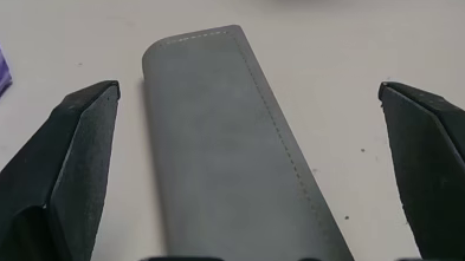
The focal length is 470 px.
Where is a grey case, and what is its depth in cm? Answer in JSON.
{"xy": [244, 203], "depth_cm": 16.2}
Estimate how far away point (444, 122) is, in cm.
9.4
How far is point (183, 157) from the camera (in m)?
0.180
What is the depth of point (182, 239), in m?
0.155
